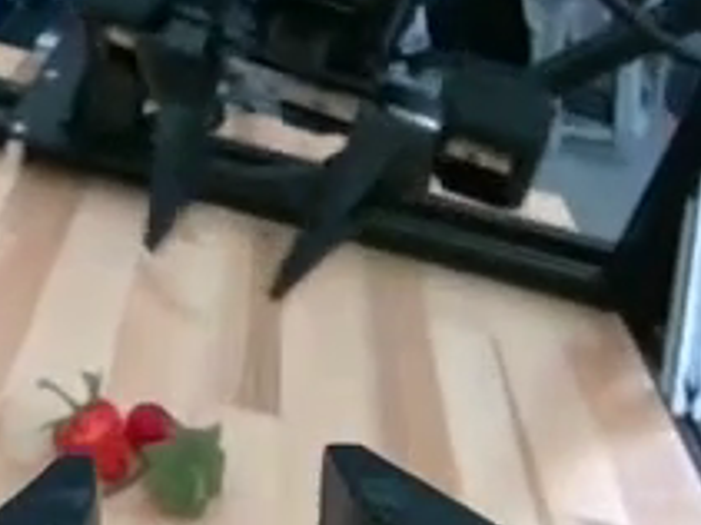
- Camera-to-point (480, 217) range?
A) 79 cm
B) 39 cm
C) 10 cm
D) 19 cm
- A
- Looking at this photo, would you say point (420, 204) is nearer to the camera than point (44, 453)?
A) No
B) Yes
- A
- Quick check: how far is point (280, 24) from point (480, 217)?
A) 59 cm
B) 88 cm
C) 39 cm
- C
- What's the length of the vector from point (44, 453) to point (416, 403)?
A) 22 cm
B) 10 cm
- A
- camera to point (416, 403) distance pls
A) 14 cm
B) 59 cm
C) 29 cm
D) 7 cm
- B
